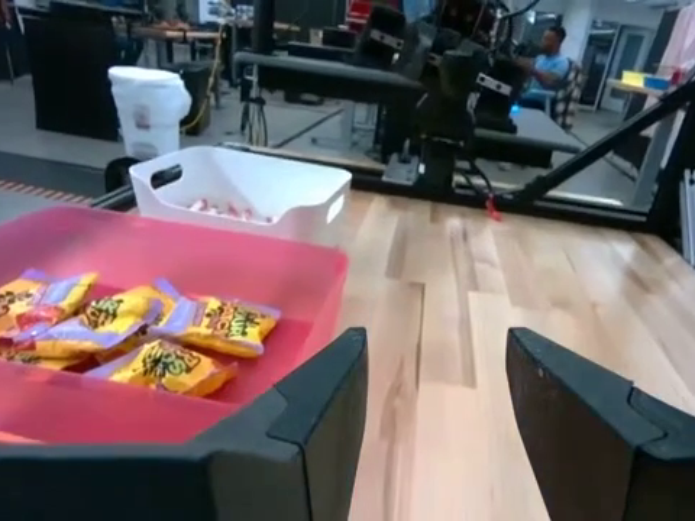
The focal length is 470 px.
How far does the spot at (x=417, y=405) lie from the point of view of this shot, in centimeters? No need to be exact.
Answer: 32 centimeters
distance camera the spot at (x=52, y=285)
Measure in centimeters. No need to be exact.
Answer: 35 centimeters
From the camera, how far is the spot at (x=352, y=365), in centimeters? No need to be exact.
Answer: 8 centimeters
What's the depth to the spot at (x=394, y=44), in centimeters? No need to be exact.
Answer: 52 centimeters
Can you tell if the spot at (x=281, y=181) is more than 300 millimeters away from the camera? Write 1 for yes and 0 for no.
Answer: 1
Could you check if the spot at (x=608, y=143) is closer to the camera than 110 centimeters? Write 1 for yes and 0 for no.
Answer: 1
